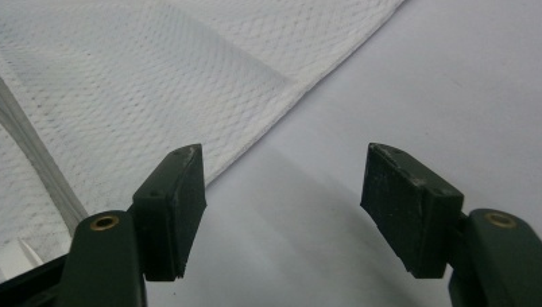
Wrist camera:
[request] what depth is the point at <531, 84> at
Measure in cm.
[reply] 13.6 cm.
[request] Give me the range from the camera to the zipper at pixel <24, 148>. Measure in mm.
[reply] 180 mm.
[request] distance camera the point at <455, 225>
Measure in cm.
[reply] 6.8 cm.
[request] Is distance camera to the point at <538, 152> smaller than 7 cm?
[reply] No.
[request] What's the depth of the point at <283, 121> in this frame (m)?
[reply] 0.152 m.
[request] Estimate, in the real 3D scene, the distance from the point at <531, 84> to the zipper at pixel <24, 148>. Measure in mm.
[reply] 279 mm.
